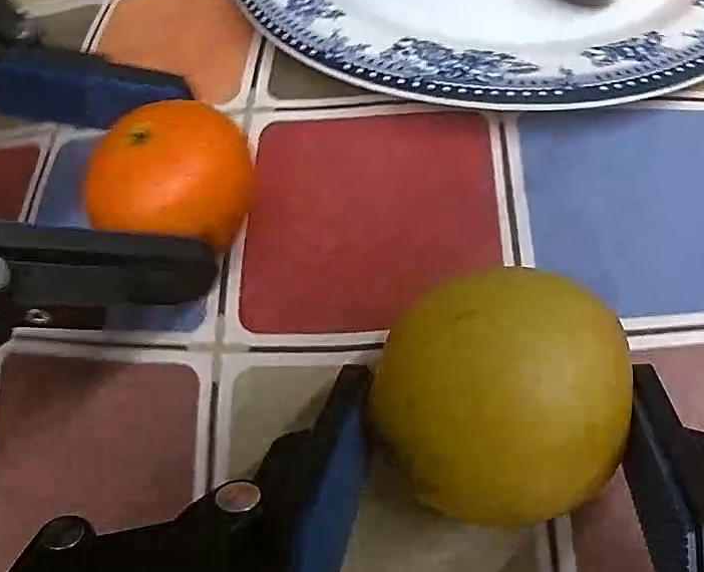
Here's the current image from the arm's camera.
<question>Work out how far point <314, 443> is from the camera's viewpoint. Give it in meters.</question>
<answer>0.101 meters</answer>
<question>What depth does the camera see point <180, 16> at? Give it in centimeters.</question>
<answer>21.4 centimeters</answer>
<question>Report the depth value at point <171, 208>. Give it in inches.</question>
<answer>4.9 inches</answer>
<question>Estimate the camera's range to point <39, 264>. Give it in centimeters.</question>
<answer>10.4 centimeters</answer>
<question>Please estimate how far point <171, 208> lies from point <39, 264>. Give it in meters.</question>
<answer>0.031 meters</answer>
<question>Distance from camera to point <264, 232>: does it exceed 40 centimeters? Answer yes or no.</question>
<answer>No</answer>
